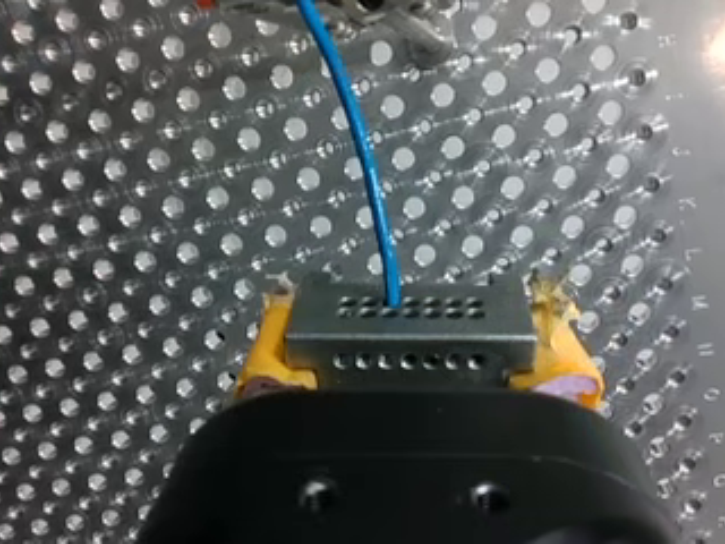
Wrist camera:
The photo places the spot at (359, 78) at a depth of 26.7 cm.
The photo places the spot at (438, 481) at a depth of 7.4 cm.
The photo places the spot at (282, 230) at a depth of 28.9 cm.
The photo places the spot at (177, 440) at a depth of 32.6 cm.
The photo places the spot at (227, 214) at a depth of 29.2 cm.
